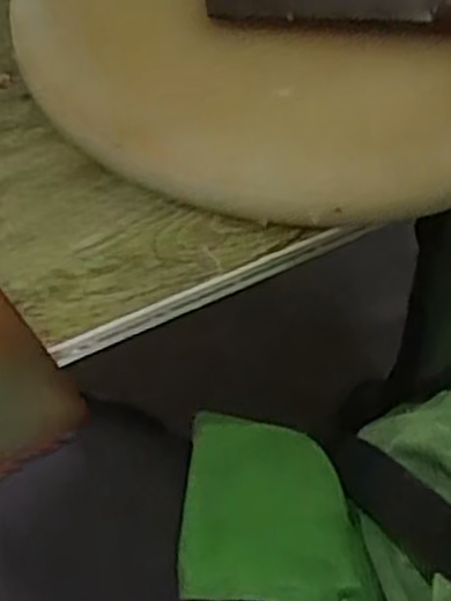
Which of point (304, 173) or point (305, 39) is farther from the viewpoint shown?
point (305, 39)

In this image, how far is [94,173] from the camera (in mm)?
555

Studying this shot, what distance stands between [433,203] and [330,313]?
0.495m

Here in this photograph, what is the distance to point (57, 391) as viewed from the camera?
1.492 feet

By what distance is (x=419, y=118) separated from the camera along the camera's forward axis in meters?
0.573

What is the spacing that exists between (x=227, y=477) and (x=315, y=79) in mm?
275

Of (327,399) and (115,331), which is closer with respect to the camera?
(115,331)

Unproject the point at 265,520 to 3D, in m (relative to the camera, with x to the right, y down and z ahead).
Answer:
(0.021, 0.115, 0.448)

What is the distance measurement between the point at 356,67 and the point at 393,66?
0.088ft

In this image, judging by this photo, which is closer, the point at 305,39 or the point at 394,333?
the point at 305,39

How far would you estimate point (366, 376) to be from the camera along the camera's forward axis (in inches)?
42.35

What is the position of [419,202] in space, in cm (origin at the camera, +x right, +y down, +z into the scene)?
(12.2, -6.2, 54.3)

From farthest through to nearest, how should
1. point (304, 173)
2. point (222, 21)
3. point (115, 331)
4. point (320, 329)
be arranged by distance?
point (320, 329)
point (222, 21)
point (304, 173)
point (115, 331)

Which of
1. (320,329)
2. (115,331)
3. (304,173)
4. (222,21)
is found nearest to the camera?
(115,331)

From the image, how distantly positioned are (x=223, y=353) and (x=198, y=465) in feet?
1.692

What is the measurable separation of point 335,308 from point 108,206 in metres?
0.539

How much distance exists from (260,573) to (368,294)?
672 millimetres

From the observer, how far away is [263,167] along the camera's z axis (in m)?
0.540

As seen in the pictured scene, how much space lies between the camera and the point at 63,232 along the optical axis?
0.522m

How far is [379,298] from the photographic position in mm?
1059

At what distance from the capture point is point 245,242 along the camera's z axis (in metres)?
0.523

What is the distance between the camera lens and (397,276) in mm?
1058

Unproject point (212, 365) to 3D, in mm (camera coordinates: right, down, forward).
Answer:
(-15, 76, 995)
